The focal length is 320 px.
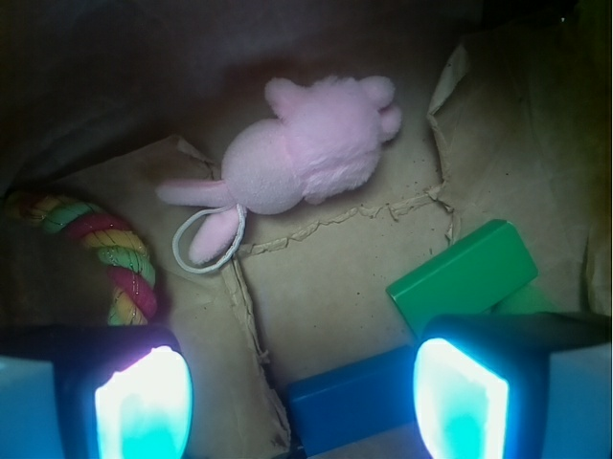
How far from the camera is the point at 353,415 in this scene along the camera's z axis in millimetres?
137

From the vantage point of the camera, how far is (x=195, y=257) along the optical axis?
0.14 m

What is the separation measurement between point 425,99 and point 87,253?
175mm

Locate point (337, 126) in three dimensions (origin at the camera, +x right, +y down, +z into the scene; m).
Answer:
(0.017, -0.039, 0.114)

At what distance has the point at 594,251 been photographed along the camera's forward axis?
0.456 ft

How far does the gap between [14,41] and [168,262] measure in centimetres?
9.9

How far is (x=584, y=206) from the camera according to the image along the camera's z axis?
0.14m

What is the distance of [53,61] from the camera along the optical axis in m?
0.10

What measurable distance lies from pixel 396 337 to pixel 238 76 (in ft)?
0.46

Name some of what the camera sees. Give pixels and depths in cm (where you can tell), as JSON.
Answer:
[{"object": "multicolored rope", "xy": [124, 258]}, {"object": "blue block", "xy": [354, 402], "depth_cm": 13.8}, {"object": "pink plush bunny", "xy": [306, 152], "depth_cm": 11.6}, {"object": "green block", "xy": [460, 277], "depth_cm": 13.6}]

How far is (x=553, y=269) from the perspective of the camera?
0.14 meters

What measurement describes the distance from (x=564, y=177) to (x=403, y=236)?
8.4 cm

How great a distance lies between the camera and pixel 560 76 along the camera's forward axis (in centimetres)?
12.9

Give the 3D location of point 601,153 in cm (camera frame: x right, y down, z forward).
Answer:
(14.1, -3.6, 12.8)

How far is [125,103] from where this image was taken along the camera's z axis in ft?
0.44

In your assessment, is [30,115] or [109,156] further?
[109,156]

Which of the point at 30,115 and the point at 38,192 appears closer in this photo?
the point at 30,115
